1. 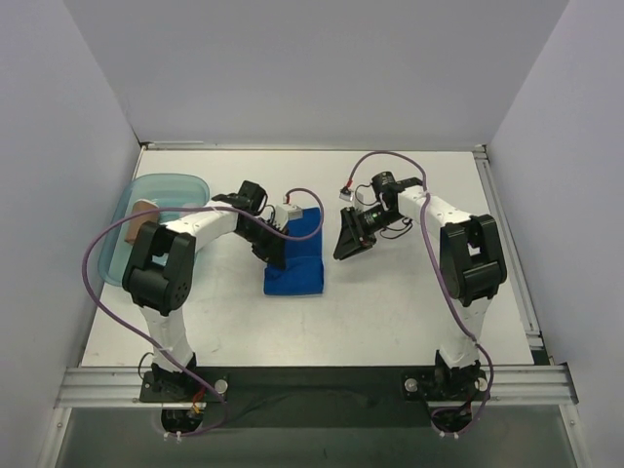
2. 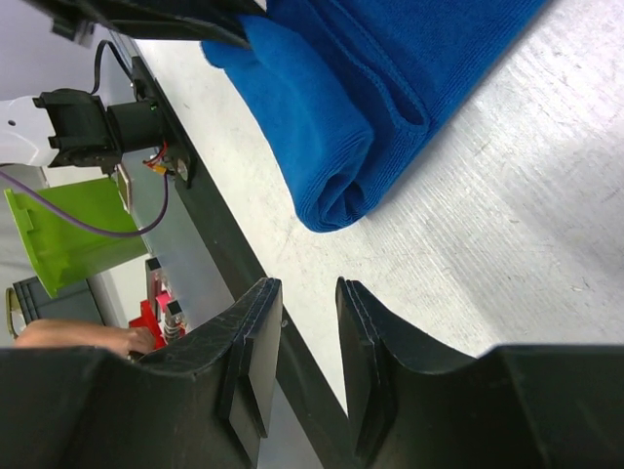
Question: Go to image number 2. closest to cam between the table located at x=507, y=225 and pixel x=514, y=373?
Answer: pixel x=514, y=373

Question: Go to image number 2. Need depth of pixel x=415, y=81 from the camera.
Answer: About 185 millimeters.

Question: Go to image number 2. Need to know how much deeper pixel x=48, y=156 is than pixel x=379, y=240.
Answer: 174 millimeters behind.

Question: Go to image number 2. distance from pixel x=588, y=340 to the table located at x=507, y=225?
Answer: Roughly 58 millimeters.

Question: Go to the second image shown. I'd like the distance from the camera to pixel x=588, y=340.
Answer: The depth is 161 millimeters.

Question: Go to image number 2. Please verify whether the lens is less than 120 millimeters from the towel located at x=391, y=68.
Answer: No

